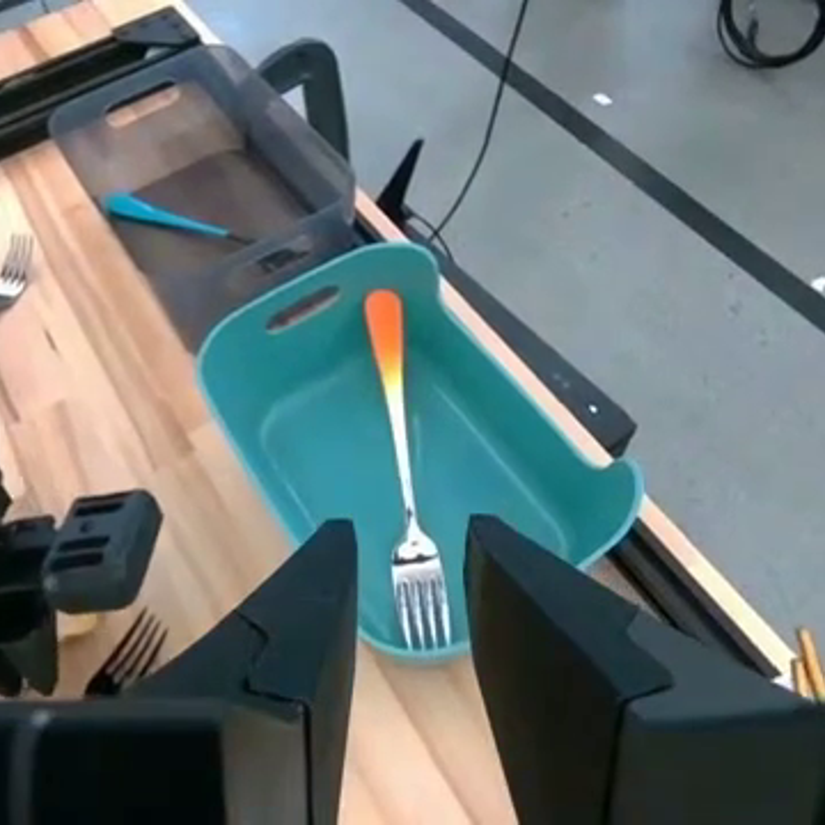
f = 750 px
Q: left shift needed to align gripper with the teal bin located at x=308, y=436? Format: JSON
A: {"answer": true}
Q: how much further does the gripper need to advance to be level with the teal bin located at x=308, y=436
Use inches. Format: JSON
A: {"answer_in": 12.1}
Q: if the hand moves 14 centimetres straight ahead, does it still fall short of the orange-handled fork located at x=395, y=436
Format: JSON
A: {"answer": true}
